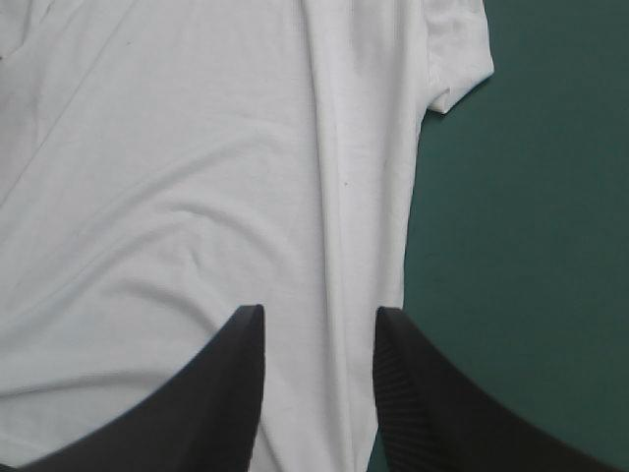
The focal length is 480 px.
- Need depth of the surface at (330, 253) from the camera.
(A) 663 mm
(B) 405 mm
- B
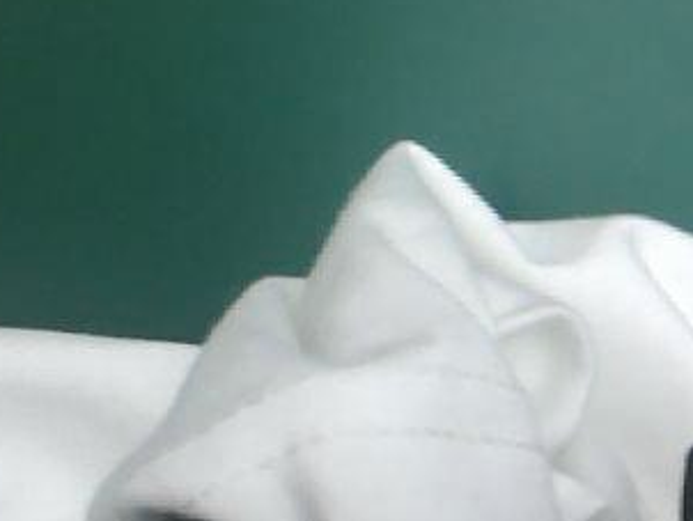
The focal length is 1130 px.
- Need depth of the surface at (414, 51) from the camera.
(A) 206 mm
(B) 400 mm
- A
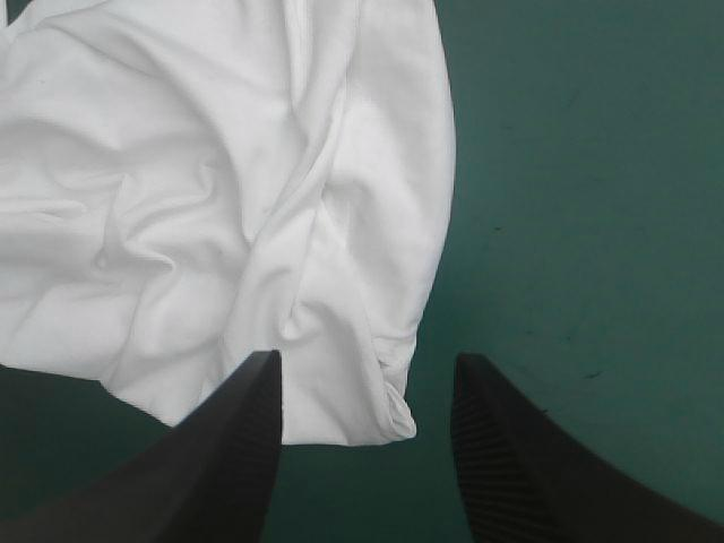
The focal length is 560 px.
- Need depth of the surface at (539, 419) from the camera.
(A) 58 mm
(B) 91 mm
- B
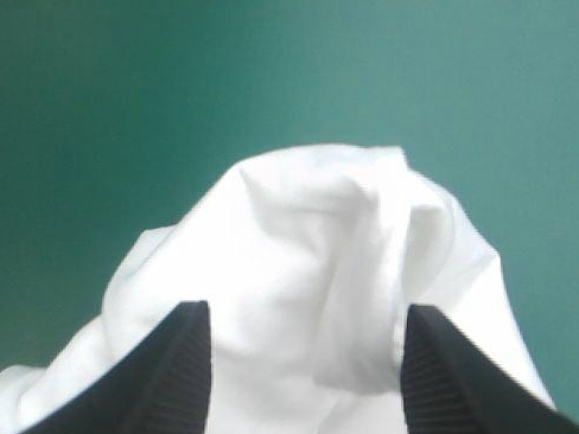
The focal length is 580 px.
- Need depth of the surface at (428, 104) from the camera.
(A) 209 mm
(B) 975 mm
(C) 2105 mm
(D) 451 mm
- A
